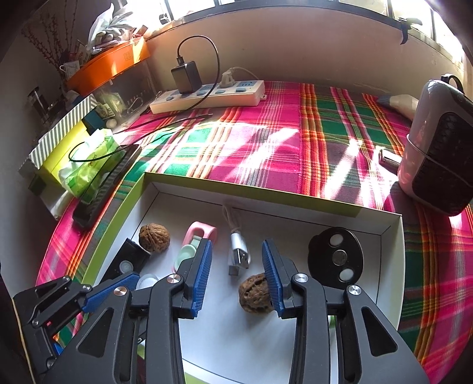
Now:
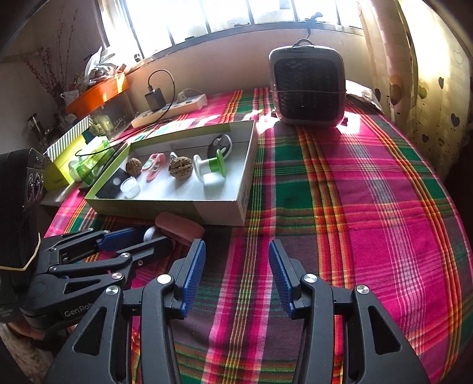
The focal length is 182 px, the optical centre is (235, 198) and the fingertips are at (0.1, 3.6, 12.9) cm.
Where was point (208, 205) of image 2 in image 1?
out of view
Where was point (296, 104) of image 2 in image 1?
[430, 179]
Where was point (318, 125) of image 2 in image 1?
[436, 212]
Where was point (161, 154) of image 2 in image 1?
[212, 229]
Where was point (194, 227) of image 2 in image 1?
out of view
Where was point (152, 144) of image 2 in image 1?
[189, 187]
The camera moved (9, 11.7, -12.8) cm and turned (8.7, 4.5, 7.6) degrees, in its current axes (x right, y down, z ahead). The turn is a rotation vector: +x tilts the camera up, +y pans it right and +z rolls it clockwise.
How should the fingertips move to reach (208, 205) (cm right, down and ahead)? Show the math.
Match in image 1: out of view, so can't triangulate
Depth ≈ 14.8 cm
Right of the camera = (x − centre x) × depth / focal length = (208 − 235) × 14.8 / 182 = -2.2 cm
Down from the camera = (y − centre y) × depth / focal length = (205 − 198) × 14.8 / 182 = 0.6 cm
Offset = (right, down, depth) − fingertips = (-2.2, 0.6, 14.8) − (0.1, 3.6, 12.9) = (-2.3, -3.0, 1.9) cm
Is that point where the fingertips would close? no
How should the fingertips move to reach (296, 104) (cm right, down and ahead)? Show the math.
Match in image 1: (430, 179)
Lens distortion: too large to triangulate
Depth ≈ 23.6 cm
Right of the camera ≈ 9.2 cm
Down from the camera ≈ -14.0 cm
Offset = (right, down, depth) − fingertips = (9.2, -14.0, 23.6) − (0.1, 3.6, 12.9) = (9.1, -17.6, 10.7) cm
Is that point where the fingertips would close? no
